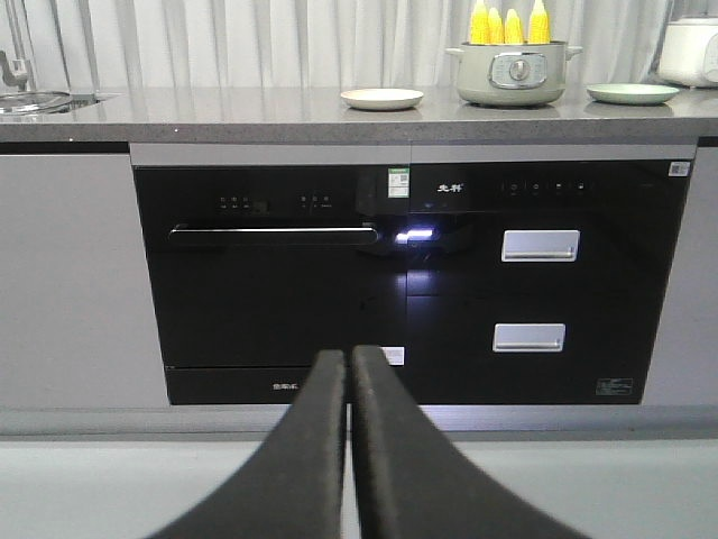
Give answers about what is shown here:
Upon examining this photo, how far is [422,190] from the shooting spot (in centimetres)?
117.9

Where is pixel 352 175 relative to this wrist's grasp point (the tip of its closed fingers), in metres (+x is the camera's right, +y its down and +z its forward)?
(0.019, -0.183, 1.048)

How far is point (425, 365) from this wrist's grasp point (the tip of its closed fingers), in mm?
1275

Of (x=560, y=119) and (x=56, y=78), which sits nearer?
(x=560, y=119)

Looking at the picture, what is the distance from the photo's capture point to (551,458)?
53.76 inches

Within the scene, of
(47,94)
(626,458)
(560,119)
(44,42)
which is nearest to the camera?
(560,119)

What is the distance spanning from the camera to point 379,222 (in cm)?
120.7

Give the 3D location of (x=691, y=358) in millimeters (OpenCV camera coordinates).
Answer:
(829, 263, 1331)

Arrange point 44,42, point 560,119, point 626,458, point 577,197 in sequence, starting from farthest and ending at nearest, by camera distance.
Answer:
point 44,42
point 626,458
point 577,197
point 560,119

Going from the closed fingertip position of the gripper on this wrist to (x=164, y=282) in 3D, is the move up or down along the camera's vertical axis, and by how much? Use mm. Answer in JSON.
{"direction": "down", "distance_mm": 47}

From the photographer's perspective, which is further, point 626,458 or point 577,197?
point 626,458

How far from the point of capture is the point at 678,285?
1.255 metres

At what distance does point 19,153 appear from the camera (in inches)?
45.39

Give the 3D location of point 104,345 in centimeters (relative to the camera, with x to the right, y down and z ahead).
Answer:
(-56.7, 23.0, 132.9)

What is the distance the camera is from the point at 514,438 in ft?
4.699

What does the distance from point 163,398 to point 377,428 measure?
142.7cm

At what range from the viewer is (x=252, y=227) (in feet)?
3.986

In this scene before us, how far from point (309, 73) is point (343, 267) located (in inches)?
28.86

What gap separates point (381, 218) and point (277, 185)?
0.235 m

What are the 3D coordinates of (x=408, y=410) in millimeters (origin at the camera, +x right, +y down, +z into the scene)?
(11, 26, 90)

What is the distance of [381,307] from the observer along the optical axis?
1.288 m

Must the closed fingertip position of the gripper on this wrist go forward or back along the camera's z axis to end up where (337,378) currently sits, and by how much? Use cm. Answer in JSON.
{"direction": "back", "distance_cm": 2.1}

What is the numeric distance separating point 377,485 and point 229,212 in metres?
1.162

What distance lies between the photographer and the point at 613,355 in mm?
1333

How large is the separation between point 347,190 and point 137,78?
919mm

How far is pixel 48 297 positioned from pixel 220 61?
841 mm

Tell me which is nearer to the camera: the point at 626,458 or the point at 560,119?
the point at 560,119
